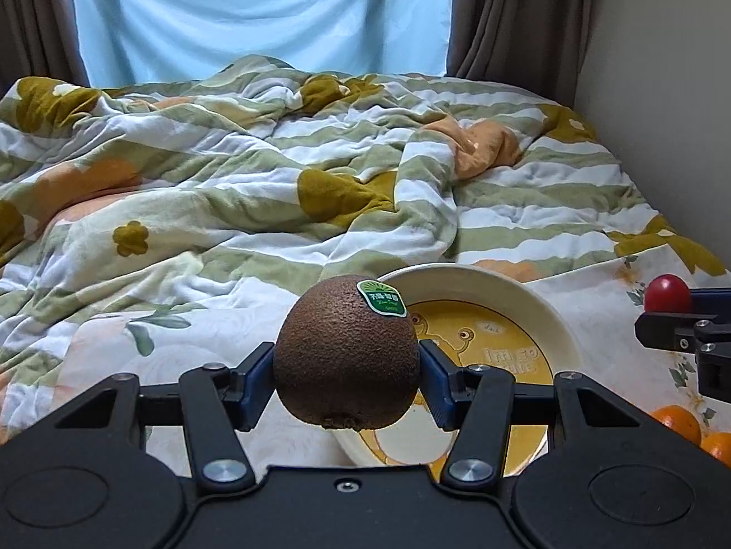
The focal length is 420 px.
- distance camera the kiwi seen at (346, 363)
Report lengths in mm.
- 112 millimeters
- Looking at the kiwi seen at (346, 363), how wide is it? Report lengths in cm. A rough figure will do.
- 4 centimeters
